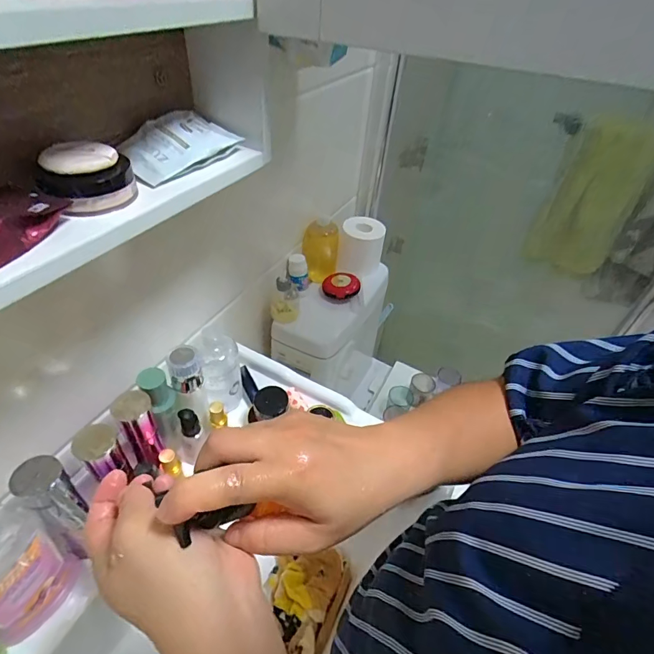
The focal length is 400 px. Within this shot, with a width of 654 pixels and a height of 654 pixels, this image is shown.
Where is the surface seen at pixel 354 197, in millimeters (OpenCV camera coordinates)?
(77, -370, 1149)

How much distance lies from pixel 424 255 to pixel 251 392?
1365 millimetres

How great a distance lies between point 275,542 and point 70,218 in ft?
0.96

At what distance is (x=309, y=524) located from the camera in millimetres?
226

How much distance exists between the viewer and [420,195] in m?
1.42

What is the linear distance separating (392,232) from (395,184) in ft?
1.04

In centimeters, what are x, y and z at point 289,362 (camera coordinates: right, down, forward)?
(-8.0, 7.6, 87.4)

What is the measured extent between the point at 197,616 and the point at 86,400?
46.1cm

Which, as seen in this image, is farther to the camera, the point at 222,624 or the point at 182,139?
the point at 182,139

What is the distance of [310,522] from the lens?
22.6cm

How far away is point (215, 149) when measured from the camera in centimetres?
41.3

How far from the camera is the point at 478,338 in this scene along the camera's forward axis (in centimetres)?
137.4

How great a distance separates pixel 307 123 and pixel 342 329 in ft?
1.46

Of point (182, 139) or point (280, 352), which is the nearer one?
point (182, 139)

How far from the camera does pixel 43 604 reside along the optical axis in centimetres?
44.1

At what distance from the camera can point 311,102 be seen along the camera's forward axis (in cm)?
78.4

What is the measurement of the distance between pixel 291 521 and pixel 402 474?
0.244ft

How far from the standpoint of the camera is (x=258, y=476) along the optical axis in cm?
20.4

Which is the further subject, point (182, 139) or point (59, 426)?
point (59, 426)

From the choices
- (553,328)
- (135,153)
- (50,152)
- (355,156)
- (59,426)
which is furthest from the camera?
(553,328)

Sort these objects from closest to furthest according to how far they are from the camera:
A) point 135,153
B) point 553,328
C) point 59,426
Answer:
point 135,153
point 59,426
point 553,328

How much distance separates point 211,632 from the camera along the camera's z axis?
18.6 centimetres

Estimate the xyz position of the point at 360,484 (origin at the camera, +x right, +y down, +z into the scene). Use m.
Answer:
(0.020, 0.092, 0.234)
